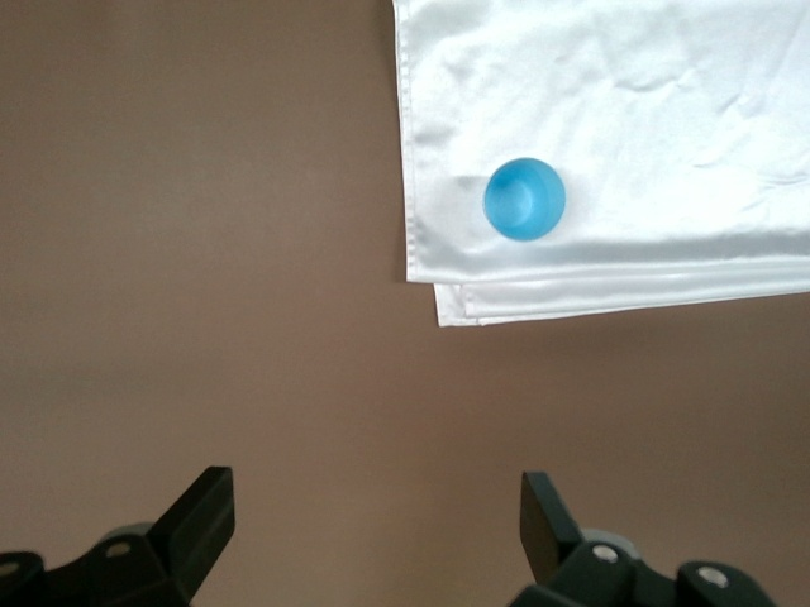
**Which way and how far, horizontally and vertically, to line the fingers up with the blue cup at (523, 197)? (Unit: metres)**
right: 0.122; up: 0.143

**What's the distance to the blue cup at (523, 197) from the camera position? (Unit: metres)**
0.480

